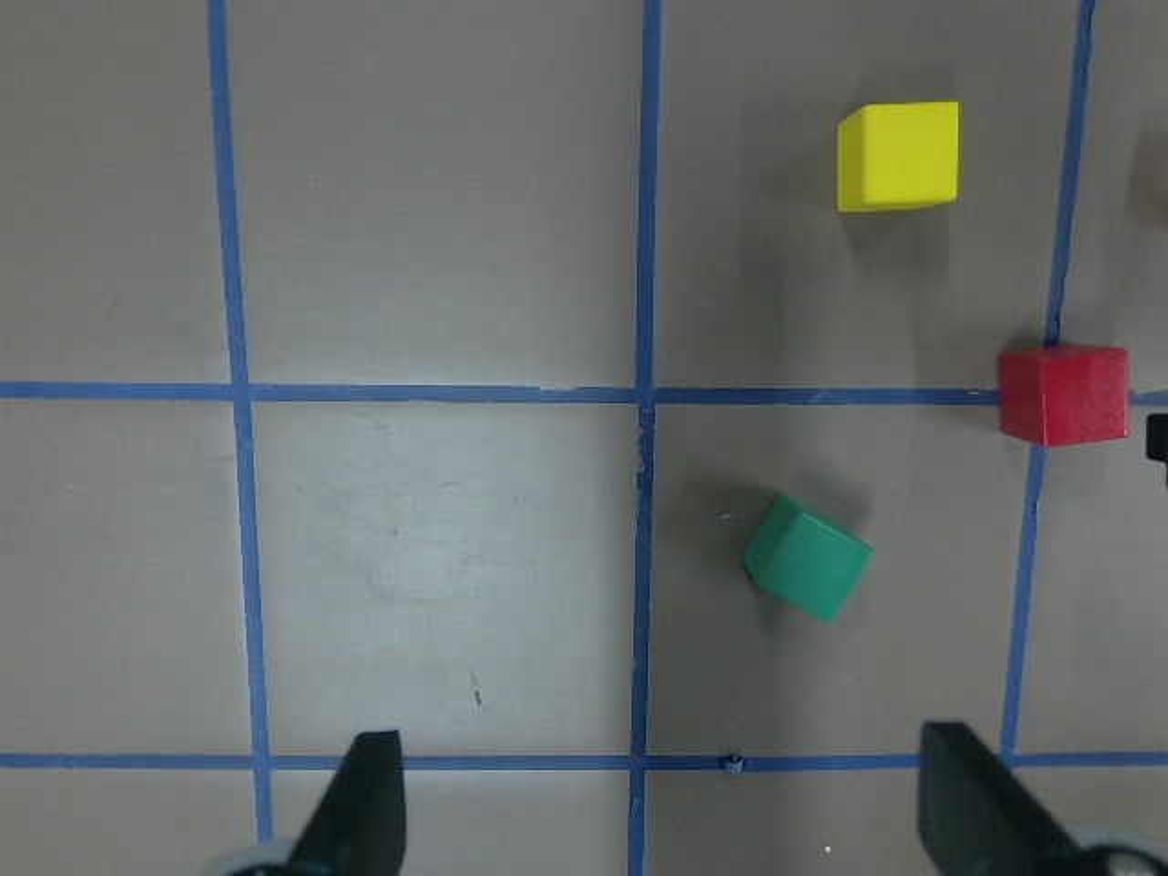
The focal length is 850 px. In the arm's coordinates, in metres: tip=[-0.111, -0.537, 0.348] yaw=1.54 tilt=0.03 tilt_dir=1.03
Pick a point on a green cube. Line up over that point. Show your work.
Green cube: at (800, 557)
Where the gripper would land: (598, 462)
Offset right in the picture ≈ 0.110 m
Offset up in the picture ≈ -0.048 m
Picture right, in the arm's axes = (cos(yaw), sin(yaw)) = (cos(1.54), sin(1.54)) = (0.031, 1.000)
Picture up, in the arm's axes = (-sin(yaw), cos(yaw)) = (-1.000, 0.031)
Move = offset right × picture right + offset up × picture up = 0.110 × (0.031, 1.000) + (-0.048) × (-1.000, 0.031) = (0.051, 0.109) m
Target = tip + move = (-0.111, -0.537) + (0.051, 0.109) = (-0.060, -0.428) m
Distance to move = √(0.051² + 0.109²) = 0.120 m
Lined up before moving (within 0.02 m)? 0.120 ≥ 0.02, so no
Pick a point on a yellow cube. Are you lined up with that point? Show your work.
Yellow cube: at (898, 146)
Where the gripper would land: (598, 462)
Offset right in the picture ≈ 0.155 m
Offset up in the picture ≈ 0.170 m
Picture right, in the arm's axes = (cos(yaw), sin(yaw)) = (cos(1.54), sin(1.54)) = (0.031, 1.000)
Picture up, in the arm's axes = (-sin(yaw), cos(yaw)) = (-1.000, 0.031)
Move = offset right × picture right + offset up × picture up = 0.155 × (0.031, 1.000) + 0.170 × (-1.000, 0.031) = (-0.165, 0.160) m
Target = tip + move = (-0.111, -0.537) + (-0.165, 0.160) = (-0.276, -0.377) m
Distance to move = √((-0.165)² + 0.160²) = 0.230 m
Lined up (within 0.02 m)? 0.230 ≥ 0.02, so no
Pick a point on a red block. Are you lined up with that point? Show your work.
Red block: at (1064, 393)
Where the gripper would land: (598, 462)
Offset right in the picture ≈ 0.253 m
Offset up in the picture ≈ 0.040 m
Picture right, in the arm's axes = (cos(yaw), sin(yaw)) = (cos(1.54), sin(1.54)) = (0.031, 1.000)
Picture up, in the arm's axes = (-sin(yaw), cos(yaw)) = (-1.000, 0.031)
Move = offset right × picture right + offset up × picture up = 0.253 × (0.031, 1.000) + 0.040 × (-1.000, 0.031) = (-0.032, 0.254) m
Target = tip + move = (-0.111, -0.537) + (-0.032, 0.254) = (-0.143, -0.283) m
Distance to move = √((-0.032)² + 0.254²) = 0.256 m
Lined up (within 0.02 m)? 0.256 ≥ 0.02, so no
